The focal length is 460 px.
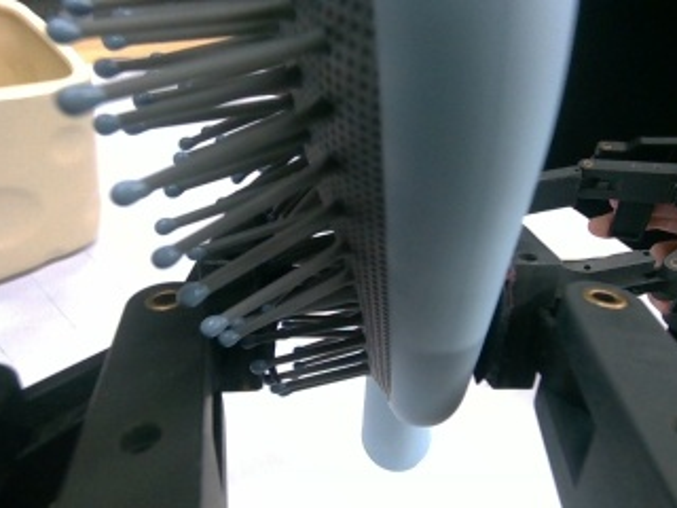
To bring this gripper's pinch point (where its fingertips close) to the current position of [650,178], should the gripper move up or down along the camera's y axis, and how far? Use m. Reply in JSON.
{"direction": "up", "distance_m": 0.035}

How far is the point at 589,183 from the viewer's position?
25.0 centimetres

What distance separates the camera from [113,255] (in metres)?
0.271

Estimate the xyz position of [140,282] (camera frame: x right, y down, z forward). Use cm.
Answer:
(-11.4, 1.7, 26.5)

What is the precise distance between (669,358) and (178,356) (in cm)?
7.1

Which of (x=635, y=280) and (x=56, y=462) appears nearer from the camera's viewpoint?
(x=56, y=462)

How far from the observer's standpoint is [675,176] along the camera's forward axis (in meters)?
0.234

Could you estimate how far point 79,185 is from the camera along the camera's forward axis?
0.746ft

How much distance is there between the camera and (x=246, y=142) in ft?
0.207

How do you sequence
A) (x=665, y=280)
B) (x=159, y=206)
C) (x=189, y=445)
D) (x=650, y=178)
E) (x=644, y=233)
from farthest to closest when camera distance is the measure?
(x=159, y=206) > (x=644, y=233) > (x=650, y=178) > (x=665, y=280) > (x=189, y=445)

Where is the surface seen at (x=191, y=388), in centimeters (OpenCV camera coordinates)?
(-2.0, 1.8, 6.1)

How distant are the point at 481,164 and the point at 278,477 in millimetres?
210

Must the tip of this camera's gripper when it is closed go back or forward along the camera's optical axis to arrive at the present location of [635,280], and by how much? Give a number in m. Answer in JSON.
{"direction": "forward", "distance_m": 0.096}

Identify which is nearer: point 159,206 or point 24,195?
point 24,195

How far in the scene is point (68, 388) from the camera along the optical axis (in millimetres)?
70

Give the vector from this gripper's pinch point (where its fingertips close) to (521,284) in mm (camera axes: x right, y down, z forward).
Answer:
(28, 10, -25)

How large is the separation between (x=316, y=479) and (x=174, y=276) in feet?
0.461

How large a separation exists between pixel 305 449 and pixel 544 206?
0.188 m

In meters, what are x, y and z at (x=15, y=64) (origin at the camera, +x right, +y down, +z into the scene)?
(-0.164, -0.096, 0.232)

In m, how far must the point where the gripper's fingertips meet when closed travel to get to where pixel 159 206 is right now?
0.237

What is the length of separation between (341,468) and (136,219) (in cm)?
19.6

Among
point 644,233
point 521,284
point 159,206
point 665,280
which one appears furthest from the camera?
point 159,206

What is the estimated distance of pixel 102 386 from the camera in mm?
61

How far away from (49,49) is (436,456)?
0.283 meters

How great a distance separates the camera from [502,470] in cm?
25.9

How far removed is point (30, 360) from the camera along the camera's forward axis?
0.218 meters
